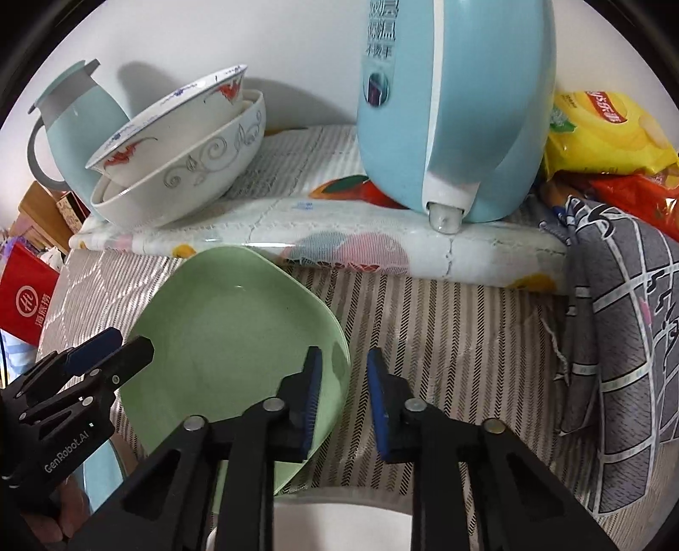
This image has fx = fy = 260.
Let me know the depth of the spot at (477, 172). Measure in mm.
Roughly 99 millimetres.
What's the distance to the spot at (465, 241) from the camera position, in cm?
Estimated at 13 centimetres.
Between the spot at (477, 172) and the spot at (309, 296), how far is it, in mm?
101 millimetres
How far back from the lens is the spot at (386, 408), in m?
That's 0.08 metres.
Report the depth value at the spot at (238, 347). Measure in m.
Roughly 0.15 metres from the viewpoint.
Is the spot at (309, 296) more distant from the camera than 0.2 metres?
No.
